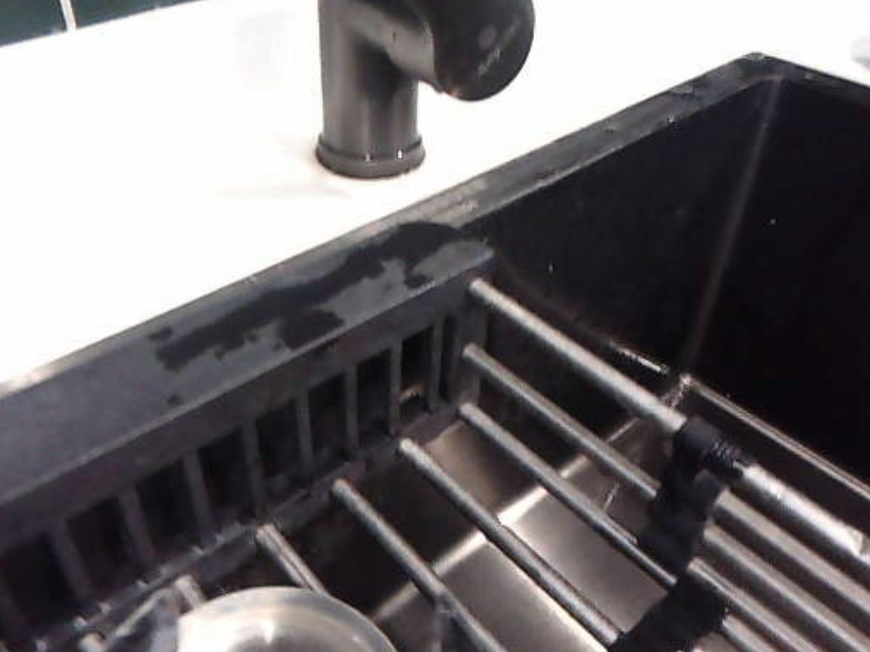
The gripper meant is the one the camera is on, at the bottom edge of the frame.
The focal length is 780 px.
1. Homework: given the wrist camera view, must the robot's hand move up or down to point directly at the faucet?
Up.
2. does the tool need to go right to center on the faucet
Yes.
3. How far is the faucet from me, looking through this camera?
Roughly 24.4 centimeters.
